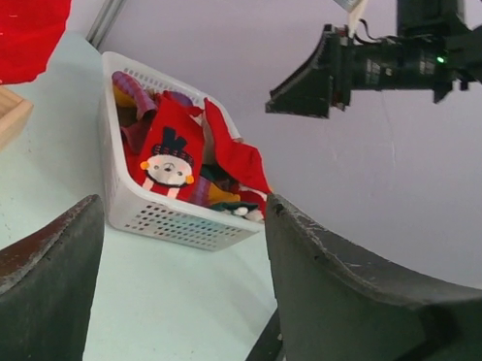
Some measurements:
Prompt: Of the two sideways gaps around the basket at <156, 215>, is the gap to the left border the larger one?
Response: no

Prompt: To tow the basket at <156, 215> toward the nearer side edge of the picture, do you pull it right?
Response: no

